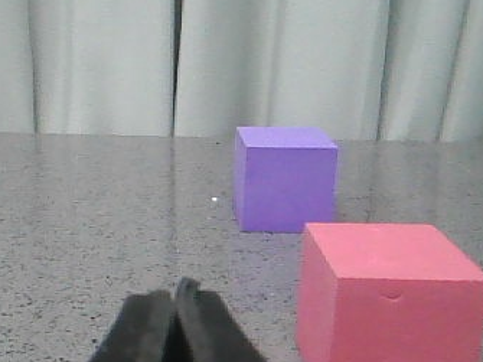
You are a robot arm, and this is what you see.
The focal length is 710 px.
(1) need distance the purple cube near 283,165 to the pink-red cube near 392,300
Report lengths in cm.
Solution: ~19.8 cm
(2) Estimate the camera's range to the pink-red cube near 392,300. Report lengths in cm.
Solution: ~27.4 cm
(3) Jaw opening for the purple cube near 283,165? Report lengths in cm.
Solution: ~6.5 cm
